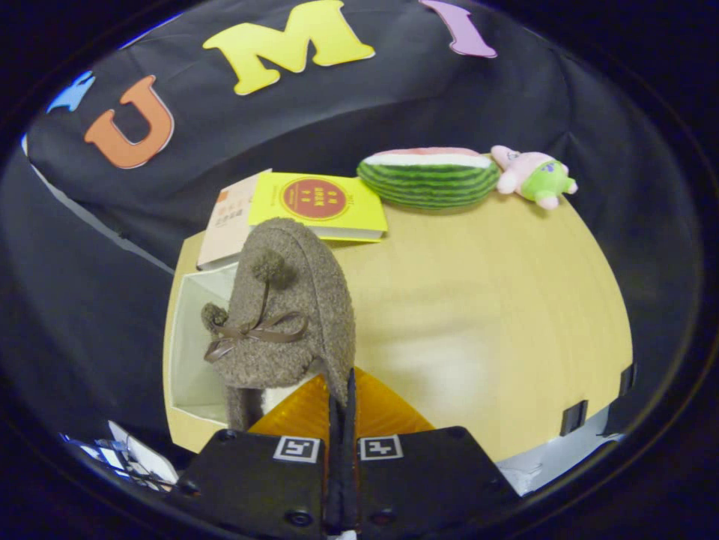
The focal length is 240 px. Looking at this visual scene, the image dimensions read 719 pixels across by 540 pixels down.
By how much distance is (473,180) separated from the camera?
15.27 inches

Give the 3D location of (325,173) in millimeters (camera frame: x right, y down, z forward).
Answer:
(-96, -328, 657)

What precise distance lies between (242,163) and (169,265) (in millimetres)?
713

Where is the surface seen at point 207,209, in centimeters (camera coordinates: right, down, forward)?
(-50.7, -23.9, 67.4)

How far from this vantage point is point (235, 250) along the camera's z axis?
1.329 feet

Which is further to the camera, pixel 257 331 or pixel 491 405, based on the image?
pixel 491 405

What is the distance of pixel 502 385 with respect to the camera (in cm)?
29.0

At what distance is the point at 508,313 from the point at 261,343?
39.4cm

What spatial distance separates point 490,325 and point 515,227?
0.260 meters

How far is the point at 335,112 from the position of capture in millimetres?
485

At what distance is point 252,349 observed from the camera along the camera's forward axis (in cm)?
11.4

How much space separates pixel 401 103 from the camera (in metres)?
0.478

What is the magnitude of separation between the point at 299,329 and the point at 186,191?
768 mm

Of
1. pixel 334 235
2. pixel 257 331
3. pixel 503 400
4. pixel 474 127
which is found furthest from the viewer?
pixel 474 127

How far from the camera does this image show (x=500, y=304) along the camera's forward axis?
36.7cm

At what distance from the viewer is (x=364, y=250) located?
489mm

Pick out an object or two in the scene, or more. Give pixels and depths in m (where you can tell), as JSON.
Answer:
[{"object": "pink-green plush toy", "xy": [536, 177]}, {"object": "brown fuzzy shoe", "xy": [287, 315], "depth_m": 0.127}, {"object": "yellow book", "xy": [317, 202], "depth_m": 0.449}, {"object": "watermelon plush", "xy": [428, 177], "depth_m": 0.395}, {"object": "white storage box", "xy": [186, 352], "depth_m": 0.300}, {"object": "pale book", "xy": [228, 221], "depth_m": 0.457}]

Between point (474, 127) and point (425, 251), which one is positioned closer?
point (425, 251)
